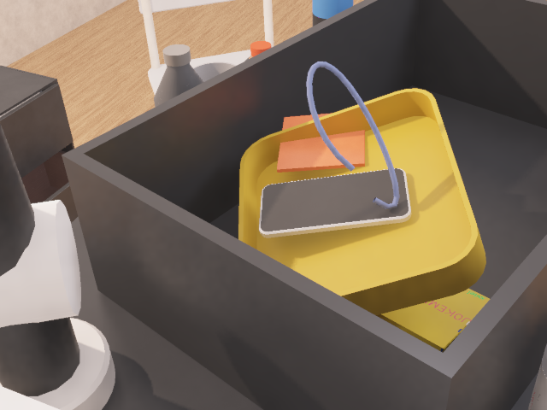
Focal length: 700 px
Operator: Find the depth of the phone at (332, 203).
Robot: Roughly 67.6 cm.
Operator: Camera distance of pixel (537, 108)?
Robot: Roughly 94.4 cm.
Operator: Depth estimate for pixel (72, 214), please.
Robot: Roughly 165.9 cm.
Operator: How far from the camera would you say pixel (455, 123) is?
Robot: Roughly 97.1 cm.
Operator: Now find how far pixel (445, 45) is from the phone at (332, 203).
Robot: Roughly 43.3 cm.
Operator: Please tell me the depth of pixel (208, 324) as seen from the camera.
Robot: Roughly 59.8 cm.
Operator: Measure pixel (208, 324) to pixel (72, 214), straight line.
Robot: Roughly 114.5 cm.
